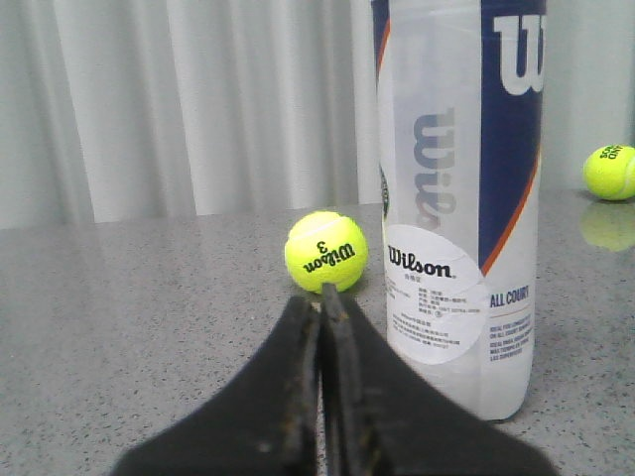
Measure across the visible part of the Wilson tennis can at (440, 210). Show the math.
Actual span ≈ 6.9 cm
Opposite edges: (383, 210), (537, 210)
Span in the image = 537 - 383 = 154 px
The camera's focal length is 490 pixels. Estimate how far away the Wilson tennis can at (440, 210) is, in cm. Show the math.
Distance = focal length · actual span / span in the image = 490 · 6.9 / 154 = 22.0 cm
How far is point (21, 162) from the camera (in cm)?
68.1
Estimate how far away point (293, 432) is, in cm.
6.2
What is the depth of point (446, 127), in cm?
20.4
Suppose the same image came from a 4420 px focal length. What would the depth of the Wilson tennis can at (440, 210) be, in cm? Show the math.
Distance = focal length · actual span / span in the image = 4420 · 6.9 / 154 = 198.0 cm
